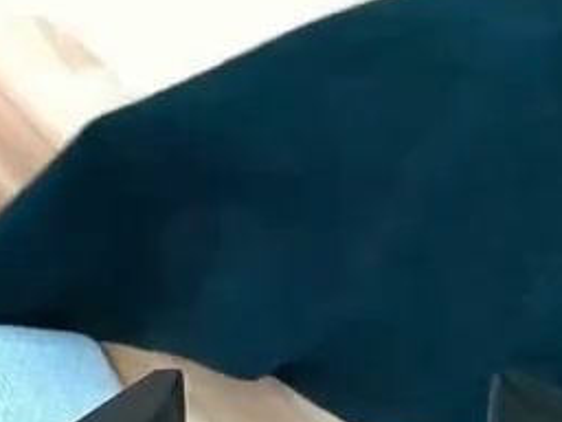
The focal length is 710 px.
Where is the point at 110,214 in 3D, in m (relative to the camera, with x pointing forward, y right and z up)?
(0.308, -0.074, -0.002)

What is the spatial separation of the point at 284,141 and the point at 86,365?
0.507 ft

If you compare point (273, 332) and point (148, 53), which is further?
point (148, 53)

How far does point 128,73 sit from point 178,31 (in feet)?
0.119

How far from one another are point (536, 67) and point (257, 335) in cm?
15.6

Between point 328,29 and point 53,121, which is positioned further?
point 53,121

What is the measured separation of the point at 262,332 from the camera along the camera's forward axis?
310mm

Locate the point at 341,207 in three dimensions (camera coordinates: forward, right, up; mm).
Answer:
(294, 25, 1)

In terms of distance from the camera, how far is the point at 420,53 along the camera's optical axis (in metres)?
0.277

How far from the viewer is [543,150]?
27.0 centimetres

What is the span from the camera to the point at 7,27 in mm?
426

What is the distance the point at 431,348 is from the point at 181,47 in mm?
203

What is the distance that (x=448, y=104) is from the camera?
0.907ft

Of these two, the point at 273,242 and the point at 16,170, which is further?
the point at 16,170

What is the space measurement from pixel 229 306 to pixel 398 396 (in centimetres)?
8.4

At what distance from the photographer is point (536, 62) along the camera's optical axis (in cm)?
27.1

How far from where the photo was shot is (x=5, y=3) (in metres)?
0.428

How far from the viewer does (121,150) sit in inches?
11.54

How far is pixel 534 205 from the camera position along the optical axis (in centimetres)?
27.1

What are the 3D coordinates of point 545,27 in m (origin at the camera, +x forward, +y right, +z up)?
(0.272, 0.098, 0.067)

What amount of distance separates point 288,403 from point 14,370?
0.128 meters
